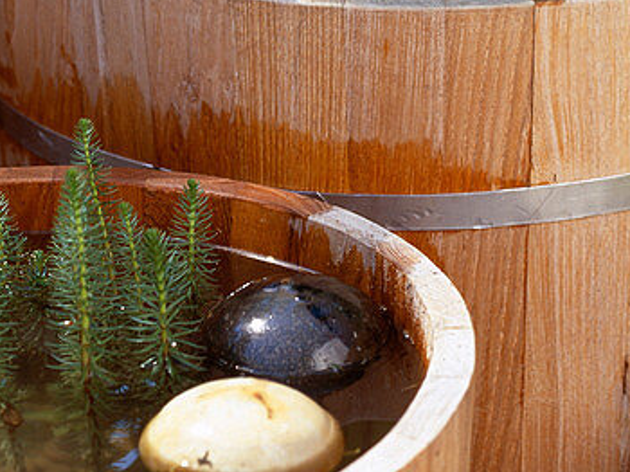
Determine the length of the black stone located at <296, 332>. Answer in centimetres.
About 10 centimetres.

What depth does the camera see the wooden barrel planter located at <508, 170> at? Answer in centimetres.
About 185 centimetres.

